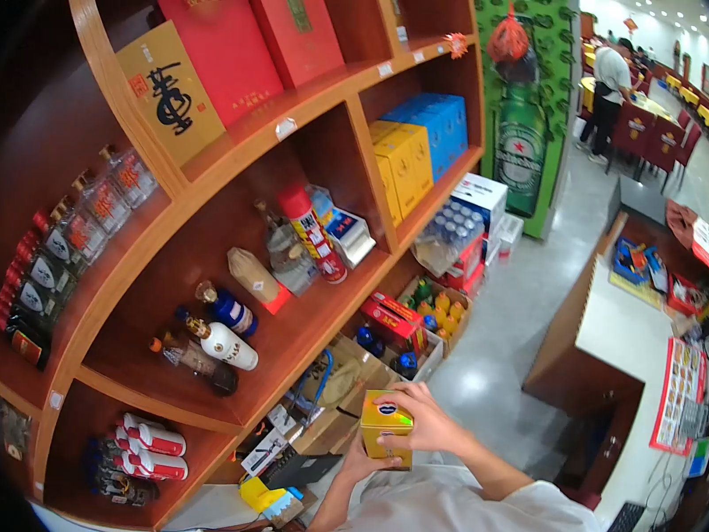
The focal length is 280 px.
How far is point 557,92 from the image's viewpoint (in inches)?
34.39

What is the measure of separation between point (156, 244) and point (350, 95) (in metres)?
0.391

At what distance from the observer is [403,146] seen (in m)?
0.687

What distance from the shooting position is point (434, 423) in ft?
1.157

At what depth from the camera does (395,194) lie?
0.748m

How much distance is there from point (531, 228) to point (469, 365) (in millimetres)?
1065

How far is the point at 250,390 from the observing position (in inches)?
24.73

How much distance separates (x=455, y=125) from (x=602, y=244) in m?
0.757

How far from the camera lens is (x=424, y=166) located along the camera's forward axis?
796 mm

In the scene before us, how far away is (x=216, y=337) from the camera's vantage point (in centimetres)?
54.6

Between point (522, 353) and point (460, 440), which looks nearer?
point (460, 440)

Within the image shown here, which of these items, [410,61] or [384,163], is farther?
[384,163]

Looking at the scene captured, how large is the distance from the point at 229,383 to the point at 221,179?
1.743ft

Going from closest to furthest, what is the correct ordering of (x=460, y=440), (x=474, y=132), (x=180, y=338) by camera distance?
(x=460, y=440)
(x=180, y=338)
(x=474, y=132)

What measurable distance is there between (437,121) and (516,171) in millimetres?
1089

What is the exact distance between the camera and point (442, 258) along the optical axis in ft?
3.952

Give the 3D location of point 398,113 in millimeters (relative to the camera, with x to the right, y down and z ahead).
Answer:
(144, -524, 829)

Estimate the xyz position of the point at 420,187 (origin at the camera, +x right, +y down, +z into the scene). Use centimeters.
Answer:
(21.2, -25.4, 83.9)

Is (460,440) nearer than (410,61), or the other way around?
(460,440)

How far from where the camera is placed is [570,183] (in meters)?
2.141

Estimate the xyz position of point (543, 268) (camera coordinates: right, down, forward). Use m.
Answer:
(1.315, 0.019, 1.584)

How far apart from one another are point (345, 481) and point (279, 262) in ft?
1.820

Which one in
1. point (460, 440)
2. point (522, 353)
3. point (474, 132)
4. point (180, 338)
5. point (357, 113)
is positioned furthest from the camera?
point (522, 353)
